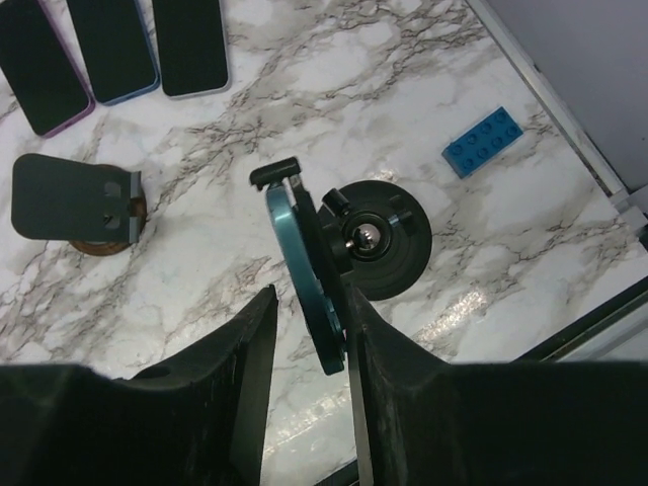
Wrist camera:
[request] To protect a centred gripper from the phone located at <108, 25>, on which side should a bumper pad go, left or right?
[reply] left
[request] If the image is given a quarter turn clockwise, would the phone end up below or above the small blue block located at <496, 132>?
[reply] above
[request] If the gripper ignored the item closer to the image's bottom edge, which of the small blue block located at <496, 132> or the phone would it pick?
[reply] the phone
[request] Is a right pan the correct fix for the small blue block located at <496, 132> being off-centre?
[reply] yes
